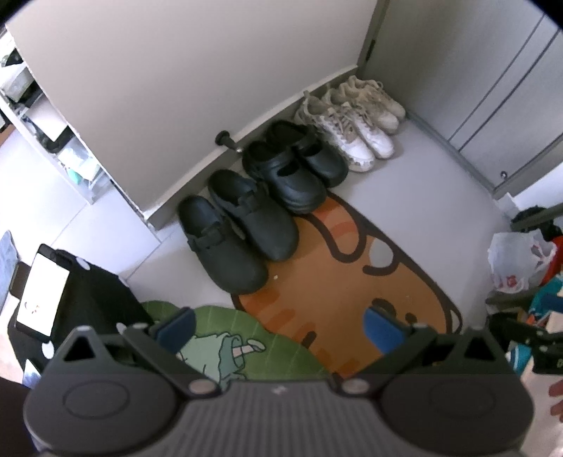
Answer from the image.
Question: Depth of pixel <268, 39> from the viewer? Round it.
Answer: ~0.42 m

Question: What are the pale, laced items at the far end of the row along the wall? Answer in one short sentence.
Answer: They are white sneakers.

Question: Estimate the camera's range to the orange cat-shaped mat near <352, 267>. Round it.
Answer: ~0.63 m

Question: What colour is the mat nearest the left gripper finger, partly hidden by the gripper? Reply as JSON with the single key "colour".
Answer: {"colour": "green"}

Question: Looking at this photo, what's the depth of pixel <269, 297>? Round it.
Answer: ~0.59 m

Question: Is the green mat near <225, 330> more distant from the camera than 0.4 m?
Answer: yes

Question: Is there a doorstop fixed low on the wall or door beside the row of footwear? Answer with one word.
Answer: Yes

